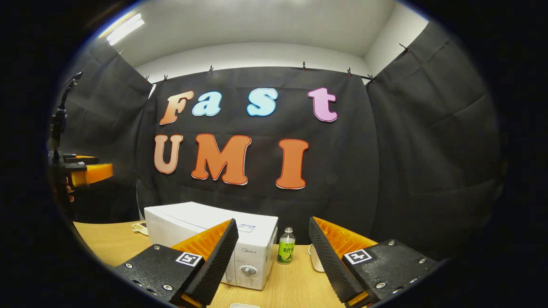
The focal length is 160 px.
**The green-labelled bottle at pixel (287, 246) to the microwave oven at pixel (194, 225), how far? In inches, please. Number only.**
14.2

**How far away from the viewer does the microwave oven at pixel (194, 225) sit? In inches, please. Number only.**
13.1

**How much extra distance from the camera does point (274, 87) have compared with the green-labelled bottle at pixel (287, 246)? In inches, please. Number only.**
15.6

**How far from the camera would you say point (387, 224) is? In inches, please. Number only.**
22.8

**Give me the range from the camera to point (283, 233). In inches, please. Number only.**
28.3

**Determine whether point (259, 148) is positioned at a distance of less than 10 inches from the camera. (yes/no)**
no

